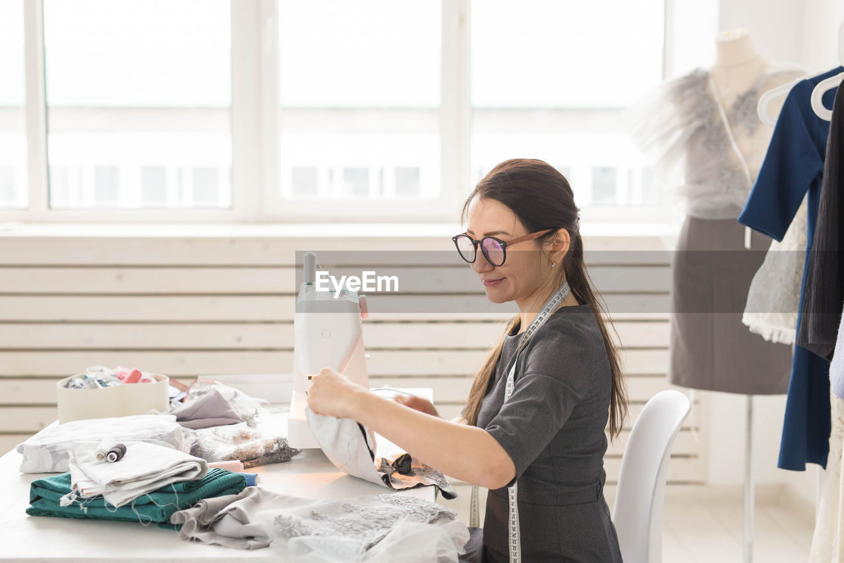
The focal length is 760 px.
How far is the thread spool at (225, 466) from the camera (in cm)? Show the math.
Opposite edges: (208, 466), (243, 466)
True span ~ 6.5 cm
Apparent span = 243 - 208 = 35 px
Distance = focal length * true span / apparent span = 760 * 6.5 / 35 = 141.1 cm
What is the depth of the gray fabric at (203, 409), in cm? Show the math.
Opposite edges: (181, 426), (227, 400)
True span ~ 11.4 cm
Apparent span = sqrt((227 - 181)**2 + (426 - 400)**2) = 53 px
Distance = focal length * true span / apparent span = 760 * 11.4 / 53 = 163.5 cm
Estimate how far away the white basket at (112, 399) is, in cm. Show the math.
Opposite edges: (56, 400), (167, 388)
True span ~ 24.0 cm
Apparent span = sqrt((167 - 56)**2 + (400 - 388)**2) = 112 px
Distance = focal length * true span / apparent span = 760 * 24.0 / 112 = 162.9 cm
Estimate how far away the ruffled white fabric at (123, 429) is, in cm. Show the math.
Opposite edges: (16, 450), (196, 436)
True span ~ 33.9 cm
Apparent span = sqrt((196 - 16)**2 + (450 - 436)**2) = 181 px
Distance = focal length * true span / apparent span = 760 * 33.9 / 181 = 142.3 cm
